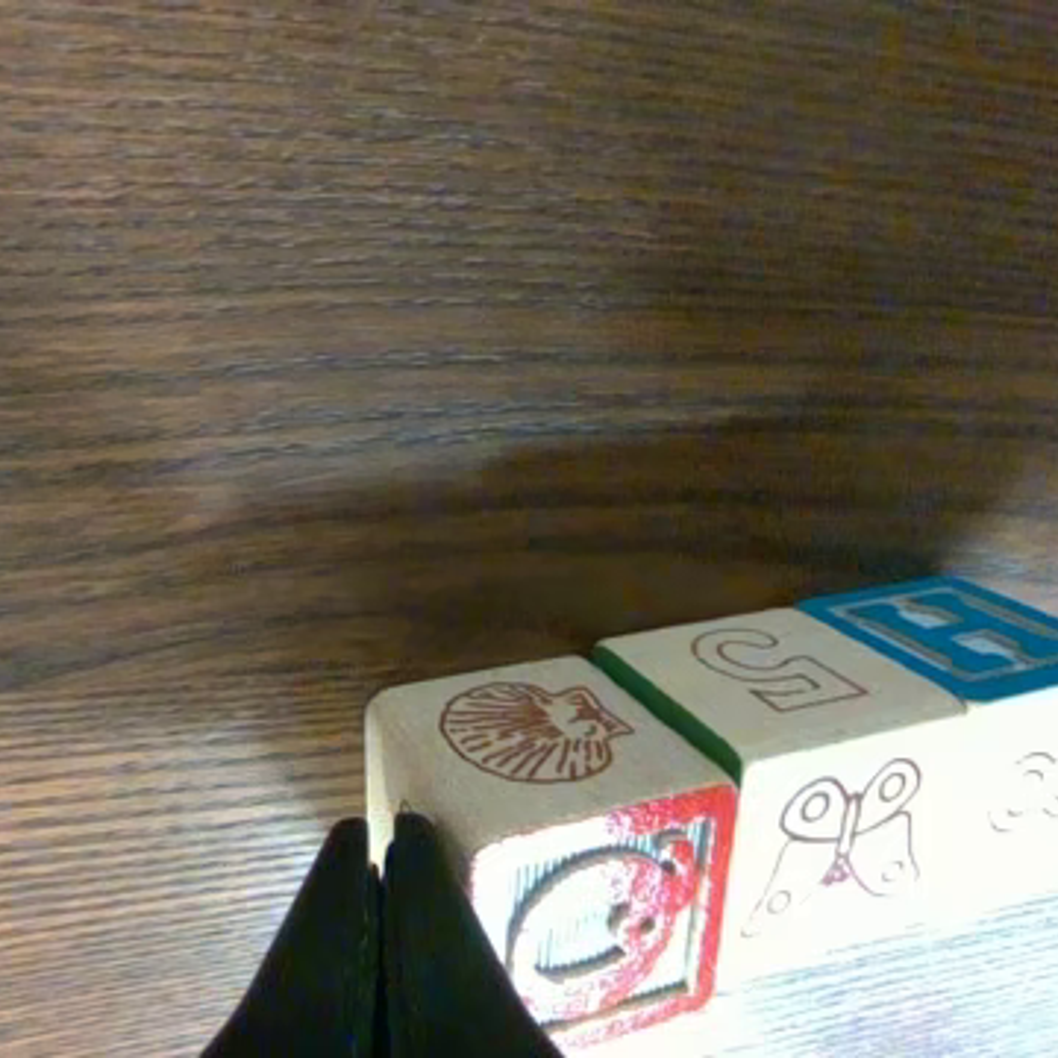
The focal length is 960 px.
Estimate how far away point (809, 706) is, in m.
0.105
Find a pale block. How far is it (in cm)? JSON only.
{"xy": [574, 803], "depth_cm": 9.1}
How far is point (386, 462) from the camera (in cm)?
10.6
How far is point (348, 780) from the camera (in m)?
0.116
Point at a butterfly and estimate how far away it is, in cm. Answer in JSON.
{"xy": [847, 827], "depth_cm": 10.4}
